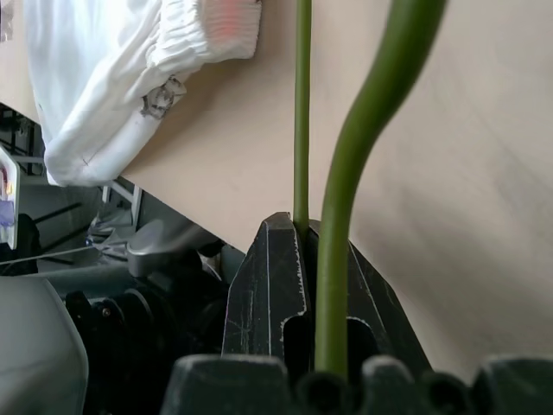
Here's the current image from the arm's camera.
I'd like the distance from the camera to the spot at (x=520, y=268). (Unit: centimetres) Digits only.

9.3

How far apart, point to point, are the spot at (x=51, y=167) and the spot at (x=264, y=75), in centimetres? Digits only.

22.8

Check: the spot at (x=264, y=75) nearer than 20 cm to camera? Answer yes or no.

yes

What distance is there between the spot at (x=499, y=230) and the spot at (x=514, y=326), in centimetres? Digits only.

2.7

